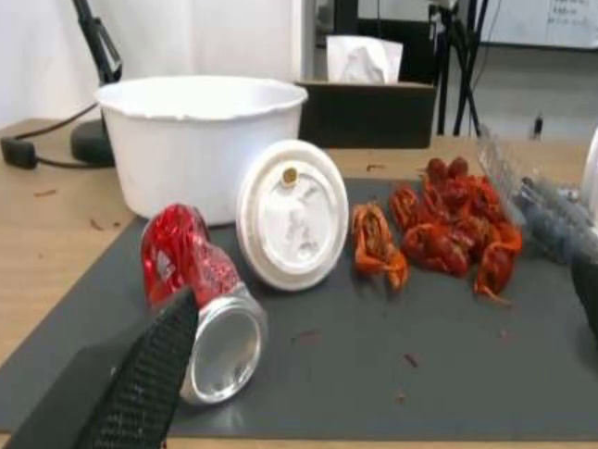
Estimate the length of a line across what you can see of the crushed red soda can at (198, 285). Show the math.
Actual size ≈ 12.5 cm
Edge pixels: (171, 206), (236, 392)
Apparent size = √((236 − 171)² + (392 − 206)²) = 197 px
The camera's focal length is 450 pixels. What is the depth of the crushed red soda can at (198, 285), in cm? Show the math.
Depth = focal length × actual size ÷ apparent size = 450 × 12.5 ÷ 197 = 28.6 cm
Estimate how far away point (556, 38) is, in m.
2.515
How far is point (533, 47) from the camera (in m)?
2.526
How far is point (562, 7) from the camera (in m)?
2.457
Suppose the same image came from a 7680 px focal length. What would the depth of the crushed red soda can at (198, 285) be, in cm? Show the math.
Depth = focal length × actual size ÷ apparent size = 7680 × 12.5 ÷ 197 = 487.3 cm
